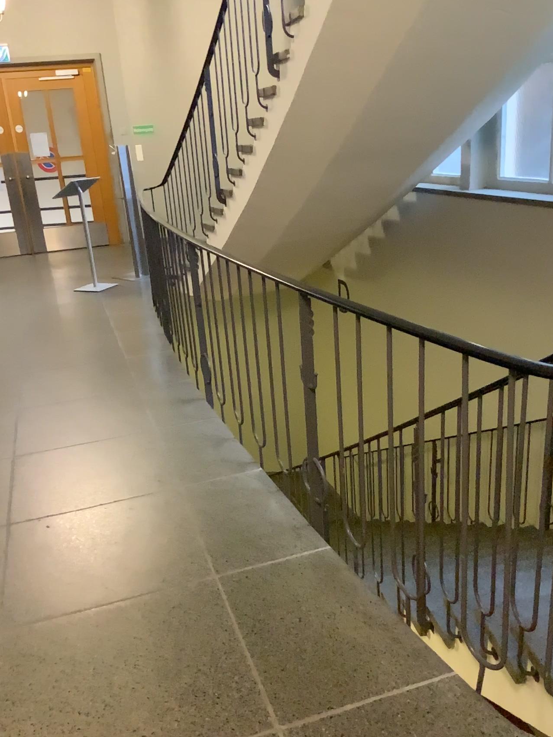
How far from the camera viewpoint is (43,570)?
2.39 metres

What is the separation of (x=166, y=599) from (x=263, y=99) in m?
3.24

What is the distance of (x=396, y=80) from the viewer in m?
3.76

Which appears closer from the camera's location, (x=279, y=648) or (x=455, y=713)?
(x=455, y=713)

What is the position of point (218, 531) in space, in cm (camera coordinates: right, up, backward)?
(-22, -61, -258)

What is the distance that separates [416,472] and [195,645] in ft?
2.81

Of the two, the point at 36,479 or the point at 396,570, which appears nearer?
the point at 36,479

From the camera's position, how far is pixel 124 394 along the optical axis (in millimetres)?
4036

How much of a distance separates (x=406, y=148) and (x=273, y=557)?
318 cm

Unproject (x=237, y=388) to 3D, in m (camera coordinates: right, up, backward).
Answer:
(-0.18, -0.09, -3.22)

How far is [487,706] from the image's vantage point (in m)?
1.73

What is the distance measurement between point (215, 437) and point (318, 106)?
205 cm

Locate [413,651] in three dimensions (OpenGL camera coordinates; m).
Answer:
(0.38, -0.79, -1.91)

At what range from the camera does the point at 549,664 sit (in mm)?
1805

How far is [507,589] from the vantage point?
212 cm

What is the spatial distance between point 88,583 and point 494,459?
1.39 meters

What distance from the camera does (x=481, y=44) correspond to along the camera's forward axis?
3.59m

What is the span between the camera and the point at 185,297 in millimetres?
3944

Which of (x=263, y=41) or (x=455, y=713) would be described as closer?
(x=455, y=713)

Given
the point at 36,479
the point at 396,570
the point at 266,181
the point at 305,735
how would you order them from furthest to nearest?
the point at 266,181
the point at 396,570
the point at 36,479
the point at 305,735

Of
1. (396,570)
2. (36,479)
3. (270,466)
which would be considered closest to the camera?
(270,466)

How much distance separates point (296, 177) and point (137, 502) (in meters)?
2.82

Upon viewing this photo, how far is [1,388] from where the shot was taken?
4.30 m
